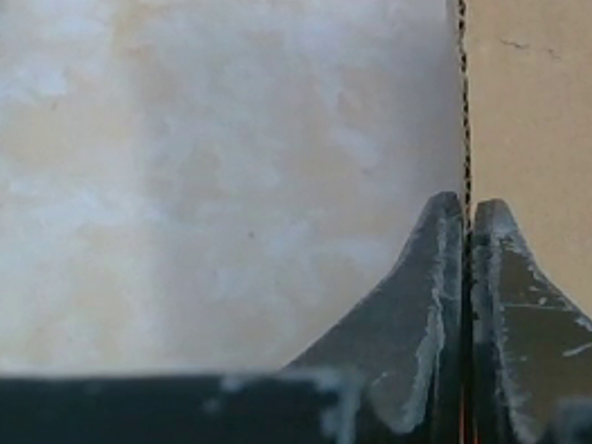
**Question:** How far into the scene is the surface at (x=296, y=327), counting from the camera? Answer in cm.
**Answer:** 33.3cm

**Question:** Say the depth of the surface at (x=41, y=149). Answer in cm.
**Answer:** 34.8cm

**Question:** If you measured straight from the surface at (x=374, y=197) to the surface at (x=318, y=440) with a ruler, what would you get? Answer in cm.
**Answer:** 34.5cm

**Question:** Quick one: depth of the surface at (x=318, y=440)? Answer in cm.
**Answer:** 3.5cm

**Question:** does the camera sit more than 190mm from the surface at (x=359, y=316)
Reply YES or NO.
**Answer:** NO

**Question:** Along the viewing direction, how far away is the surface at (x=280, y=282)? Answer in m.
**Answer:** 0.342m

